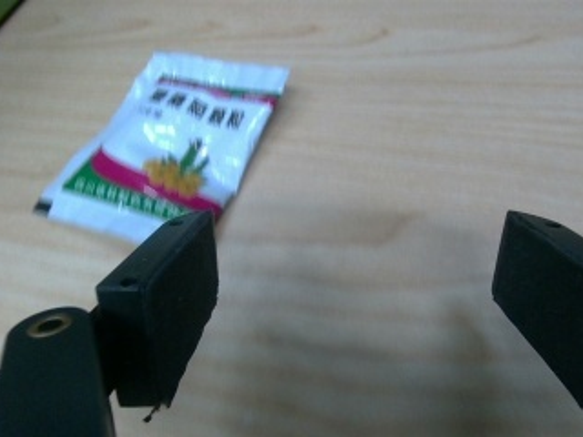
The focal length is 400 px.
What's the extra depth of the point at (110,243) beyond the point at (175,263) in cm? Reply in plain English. Around 6.1 cm, I think.
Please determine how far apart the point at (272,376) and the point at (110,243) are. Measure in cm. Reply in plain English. Roughly 7.2 cm in a straight line.
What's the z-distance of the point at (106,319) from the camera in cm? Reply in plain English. 6.6 cm.
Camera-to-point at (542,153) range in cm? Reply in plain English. Estimated at 13.5 cm.
